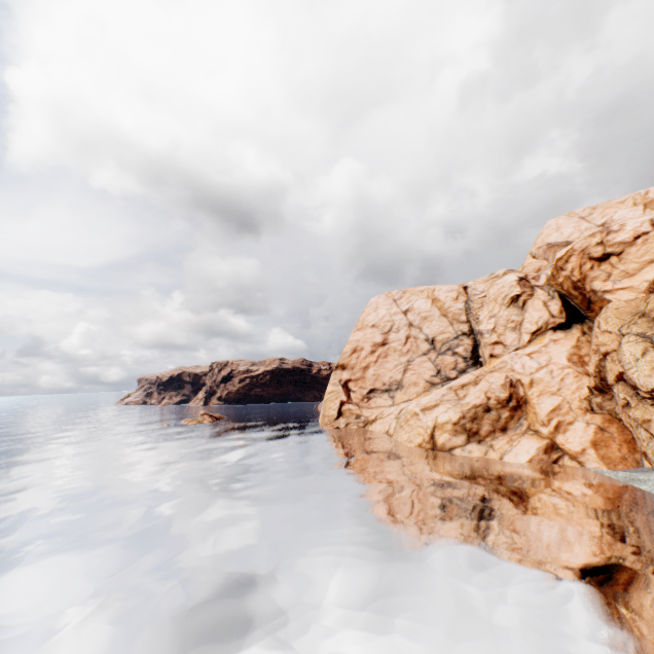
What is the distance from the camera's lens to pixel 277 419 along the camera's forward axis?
6994 centimetres

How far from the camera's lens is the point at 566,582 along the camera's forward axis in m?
13.3

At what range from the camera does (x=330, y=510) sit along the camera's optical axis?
70.2 feet

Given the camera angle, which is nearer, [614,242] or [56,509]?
[56,509]

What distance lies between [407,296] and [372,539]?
60.6m

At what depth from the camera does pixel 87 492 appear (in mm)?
26887

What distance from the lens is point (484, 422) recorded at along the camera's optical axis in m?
35.2

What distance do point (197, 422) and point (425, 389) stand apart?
148 ft

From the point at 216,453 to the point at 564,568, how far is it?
1352 inches

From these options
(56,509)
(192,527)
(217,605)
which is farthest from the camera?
(56,509)

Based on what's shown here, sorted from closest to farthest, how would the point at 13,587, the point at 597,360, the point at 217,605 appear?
the point at 217,605, the point at 13,587, the point at 597,360

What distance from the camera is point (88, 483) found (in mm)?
29047

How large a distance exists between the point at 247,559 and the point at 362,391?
49.5 meters

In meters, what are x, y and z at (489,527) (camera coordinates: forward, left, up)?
(18.29, -9.09, -11.18)

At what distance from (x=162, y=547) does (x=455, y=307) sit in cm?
5837

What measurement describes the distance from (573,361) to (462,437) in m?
15.0

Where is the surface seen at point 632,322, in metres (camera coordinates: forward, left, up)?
(27.48, -25.63, 0.34)

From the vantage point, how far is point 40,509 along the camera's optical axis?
23500 millimetres

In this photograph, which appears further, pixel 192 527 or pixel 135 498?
pixel 135 498

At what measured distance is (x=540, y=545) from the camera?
1620cm

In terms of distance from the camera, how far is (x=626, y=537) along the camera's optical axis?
1665 cm

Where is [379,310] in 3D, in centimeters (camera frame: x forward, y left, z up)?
(7334, -1183, 365)

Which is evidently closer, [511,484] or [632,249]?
[511,484]
